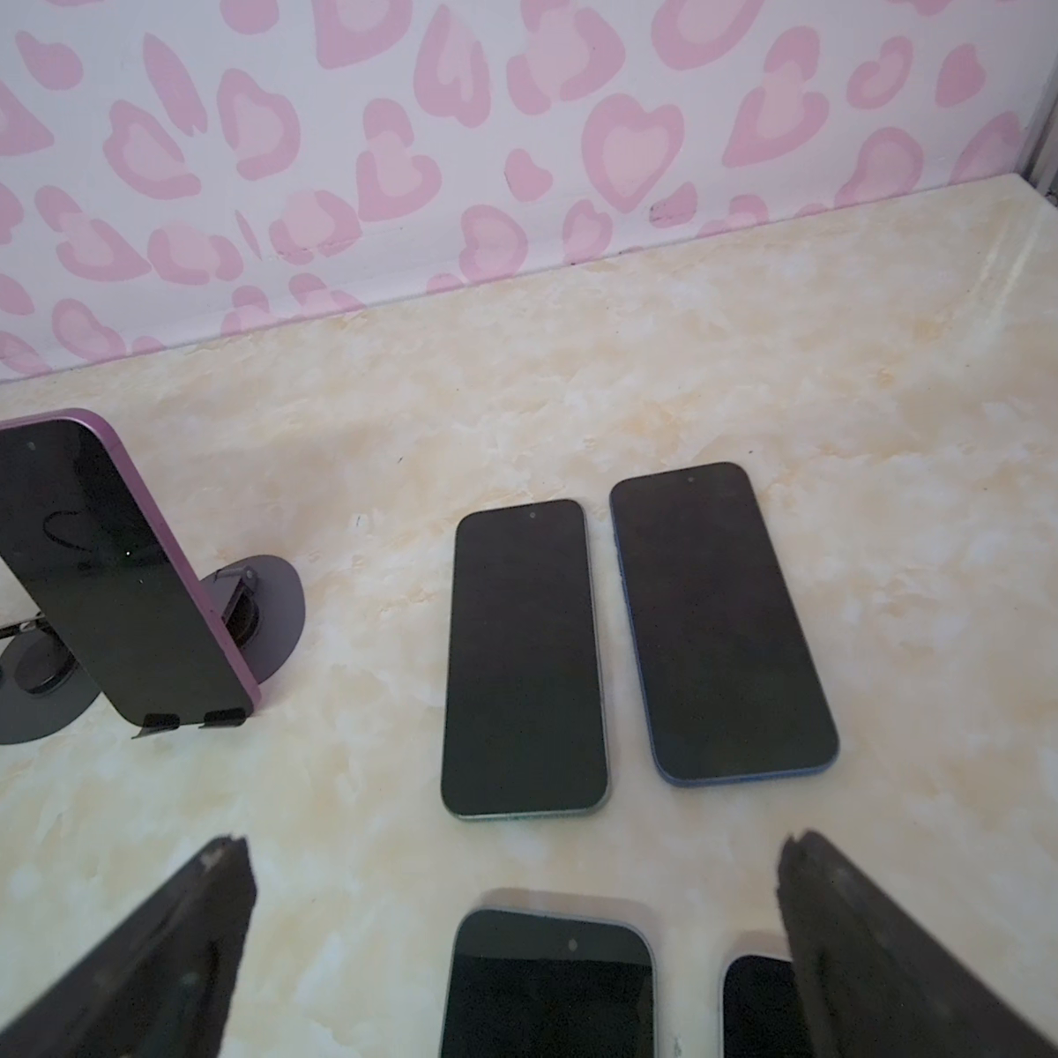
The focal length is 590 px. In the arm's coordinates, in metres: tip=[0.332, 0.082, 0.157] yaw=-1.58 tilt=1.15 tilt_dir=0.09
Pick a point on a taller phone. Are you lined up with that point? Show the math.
Taller phone: pixel (735, 699)
Going straight down, the gripper lands at: (594, 957)
Error right in the image: about 0.065 m
Error up in the image: about 0.082 m
Image right, in the arm's axes = (cos(yaw), sin(yaw)) = (cos(-1.58), sin(-1.58)) = (-0.009, -1.000)
Image up, in the arm's axes = (-sin(yaw), cos(yaw)) = (1.000, -0.009)
Move = error right * image right + error up * image up = 0.065 * (-0.009, -1.000) + 0.082 * (1.000, -0.009) = (0.081, -0.066) m
Goal = tip + move = (0.332, 0.082) + (0.081, -0.066) = (0.413, 0.016) m
Distance to move = sqrt(0.081^2 + (-0.066)^2) = 0.104 m
Lined up (within 0.02 m)? 0.104 >= 0.02, so no
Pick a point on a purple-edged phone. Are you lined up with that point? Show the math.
Purple-edged phone: pixel (41, 475)
Going straight down, the gripper lands at: (594, 957)
Error right in the image: about -0.176 m
Error up in the image: about 0.130 m
Image right, in the arm's axes = (cos(yaw), sin(yaw)) = (cos(-1.58), sin(-1.58)) = (-0.009, -1.000)
Image up, in the arm's axes = (-sin(yaw), cos(yaw)) = (1.000, -0.009)
Move = error right * image right + error up * image up = -0.176 * (-0.009, -1.000) + 0.130 * (1.000, -0.009) = (0.132, 0.175) m
Goal = tip + move = (0.332, 0.082) + (0.132, 0.175) = (0.464, 0.257) m
Distance to move = sqrt(0.132^2 + 0.175^2) = 0.219 m
Lined up (within 0.02 m)? 0.219 >= 0.02, so no
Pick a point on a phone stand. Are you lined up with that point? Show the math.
Phone stand: pixel (41, 696)
Going straight down, the gripper lands at: (594, 957)
Error right in the image: about -0.293 m
Error up in the image: about 0.118 m
Image right, in the arm's axes = (cos(yaw), sin(yaw)) = (cos(-1.58), sin(-1.58)) = (-0.009, -1.000)
Image up, in the arm's axes = (-sin(yaw), cos(yaw)) = (1.000, -0.009)
Move = error right * image right + error up * image up = -0.293 * (-0.009, -1.000) + 0.118 * (1.000, -0.009) = (0.121, 0.292) m
Goal = tip + move = (0.332, 0.082) + (0.121, 0.292) = (0.453, 0.374) m
Distance to move = sqrt(0.121^2 + 0.292^2) = 0.316 m
Lined up (within 0.02 m)? 0.316 >= 0.02, so no
